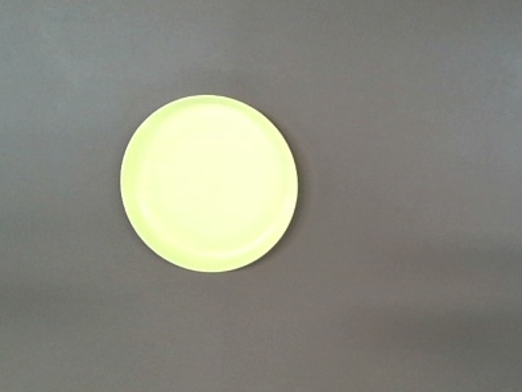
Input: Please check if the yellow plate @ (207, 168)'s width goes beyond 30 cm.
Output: No
